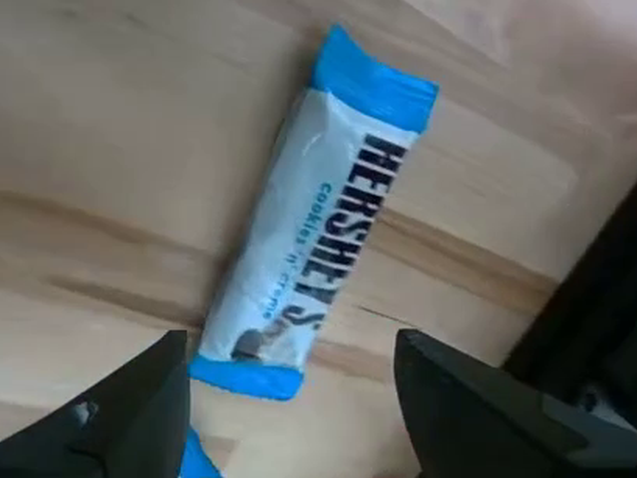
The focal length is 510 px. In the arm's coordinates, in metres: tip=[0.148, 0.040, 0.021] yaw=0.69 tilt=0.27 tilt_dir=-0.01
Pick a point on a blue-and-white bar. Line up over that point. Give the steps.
Blue-and-white bar: pixel (312, 282)
Where the gripper would land: (284, 298)
Gap right in the image ≈ 0.007 m
Gap up in the image ≈ 0.003 m
Image right, in the arm's axes = (cos(yaw), sin(yaw)) = (cos(0.69), sin(0.69)) = (0.771, 0.637)
Image up, in the arm's axes = (-sin(yaw), cos(yaw)) = (-0.637, 0.771)
Move = gap right * image right + gap up * image up = 0.007 * (0.771, 0.637) + 0.003 * (-0.637, 0.771) = (0.003, 0.007) m
Target = tip + move = (0.148, 0.040) + (0.003, 0.007) = (0.151, 0.047) m
Distance to move = sqrt(0.003^2 + 0.007^2) = 0.008 m
Lined up before the move (within 0.02 m)? 0.008 < 0.02, so yes
